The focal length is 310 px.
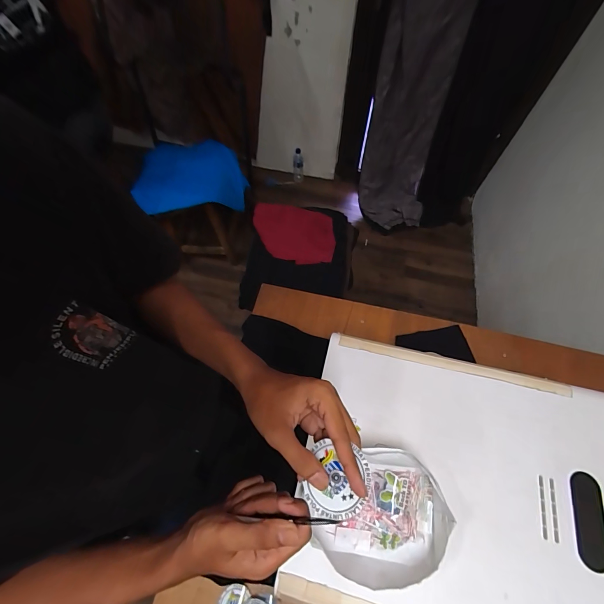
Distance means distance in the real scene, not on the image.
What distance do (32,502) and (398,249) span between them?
184.8cm

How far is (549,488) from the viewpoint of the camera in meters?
0.47

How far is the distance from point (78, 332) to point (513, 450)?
0.61 metres

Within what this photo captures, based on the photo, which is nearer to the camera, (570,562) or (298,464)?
(298,464)

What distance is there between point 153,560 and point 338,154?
6.844ft

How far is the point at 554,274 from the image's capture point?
1.42 metres

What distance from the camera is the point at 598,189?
1274 millimetres

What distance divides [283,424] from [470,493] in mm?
377

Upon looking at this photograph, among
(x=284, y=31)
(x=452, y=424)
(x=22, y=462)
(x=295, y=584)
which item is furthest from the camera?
(x=284, y=31)

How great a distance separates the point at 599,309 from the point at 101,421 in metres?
1.75

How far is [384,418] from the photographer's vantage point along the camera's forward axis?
531mm

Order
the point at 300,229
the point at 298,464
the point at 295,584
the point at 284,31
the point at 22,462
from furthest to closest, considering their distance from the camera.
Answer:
the point at 284,31, the point at 300,229, the point at 295,584, the point at 22,462, the point at 298,464

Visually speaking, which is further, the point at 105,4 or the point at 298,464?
the point at 105,4

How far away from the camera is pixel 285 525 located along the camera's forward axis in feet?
0.88

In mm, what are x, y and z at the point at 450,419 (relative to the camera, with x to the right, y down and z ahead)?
(251, 199, 524)

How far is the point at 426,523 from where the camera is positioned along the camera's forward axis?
451mm

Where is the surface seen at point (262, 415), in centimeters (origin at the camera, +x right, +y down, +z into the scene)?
(-3.8, 11.0, 30.1)

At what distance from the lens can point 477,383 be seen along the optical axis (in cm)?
54.5

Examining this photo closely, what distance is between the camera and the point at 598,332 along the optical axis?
1.29 metres

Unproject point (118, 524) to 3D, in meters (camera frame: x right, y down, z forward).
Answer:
(-0.201, 0.244, 0.340)

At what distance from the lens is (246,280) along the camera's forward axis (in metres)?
1.43

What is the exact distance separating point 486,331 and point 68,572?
84.4cm

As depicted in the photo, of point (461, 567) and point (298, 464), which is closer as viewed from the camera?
point (298, 464)
